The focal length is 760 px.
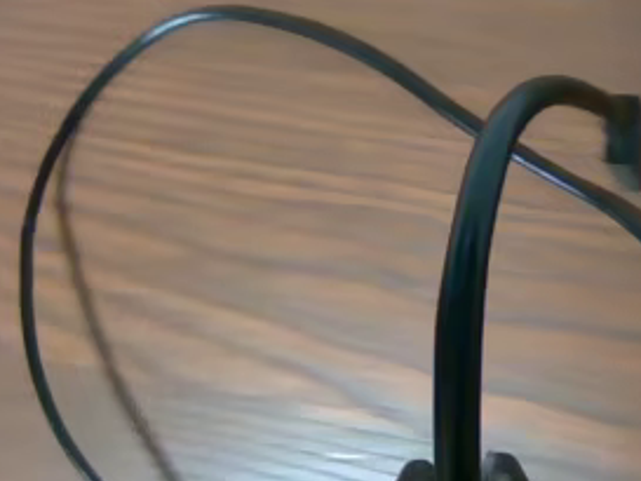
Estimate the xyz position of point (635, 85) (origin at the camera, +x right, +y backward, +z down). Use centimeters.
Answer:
(11.0, -25.4, -5.5)

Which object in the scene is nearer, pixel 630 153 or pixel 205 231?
pixel 630 153

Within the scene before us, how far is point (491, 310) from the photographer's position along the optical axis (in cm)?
26.5

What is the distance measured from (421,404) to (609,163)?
109 millimetres

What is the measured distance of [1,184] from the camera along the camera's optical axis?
0.330 meters

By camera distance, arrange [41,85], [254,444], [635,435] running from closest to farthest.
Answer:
[635,435], [254,444], [41,85]

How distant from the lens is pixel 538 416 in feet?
0.845

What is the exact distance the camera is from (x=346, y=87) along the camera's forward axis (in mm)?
287

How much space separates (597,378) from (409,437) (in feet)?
0.230

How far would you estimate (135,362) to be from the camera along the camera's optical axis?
1.008 ft

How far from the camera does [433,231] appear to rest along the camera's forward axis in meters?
0.273

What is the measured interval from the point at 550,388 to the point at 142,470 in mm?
159

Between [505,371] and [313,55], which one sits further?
[313,55]

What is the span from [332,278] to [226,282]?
41mm

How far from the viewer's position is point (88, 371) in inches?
12.34

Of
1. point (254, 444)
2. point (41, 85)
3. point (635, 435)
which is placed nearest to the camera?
point (635, 435)

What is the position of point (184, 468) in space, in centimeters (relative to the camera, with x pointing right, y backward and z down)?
(-5.0, -29.8, 8.6)

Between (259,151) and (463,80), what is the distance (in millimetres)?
81

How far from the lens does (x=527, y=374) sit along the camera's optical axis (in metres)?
0.260

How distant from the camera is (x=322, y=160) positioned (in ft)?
0.945

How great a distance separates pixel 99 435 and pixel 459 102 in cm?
18.8

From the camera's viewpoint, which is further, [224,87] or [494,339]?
[224,87]

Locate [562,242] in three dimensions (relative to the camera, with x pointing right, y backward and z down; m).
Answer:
(0.085, -0.259, 0.001)
